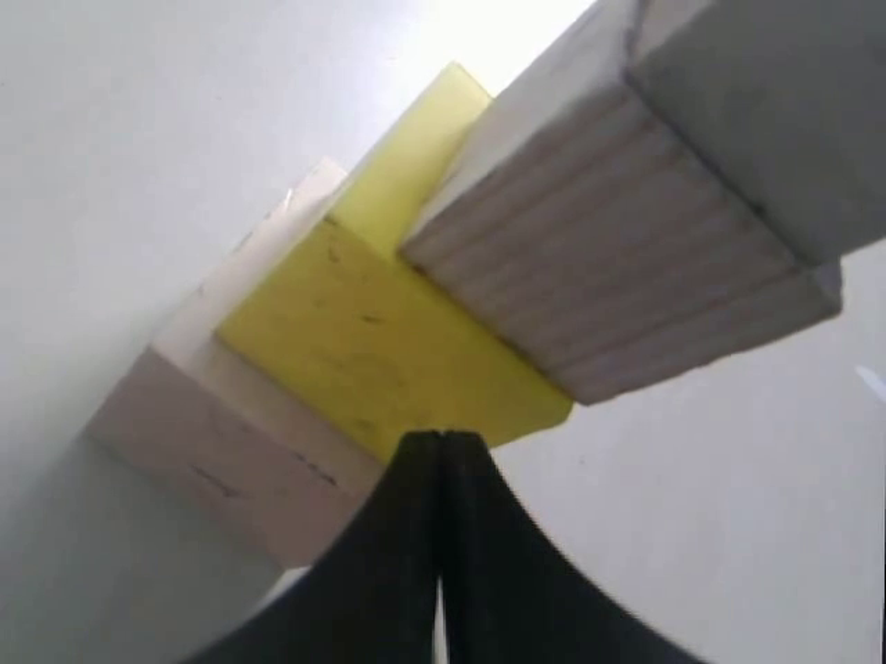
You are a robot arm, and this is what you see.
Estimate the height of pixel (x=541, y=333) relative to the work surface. Roughly 14.8 cm
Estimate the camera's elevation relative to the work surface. Roughly 22.9 cm
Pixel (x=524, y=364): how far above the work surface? Roughly 13.9 cm
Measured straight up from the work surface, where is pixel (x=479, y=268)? Roughly 14.9 cm
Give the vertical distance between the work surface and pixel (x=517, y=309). Roughly 14.8 cm
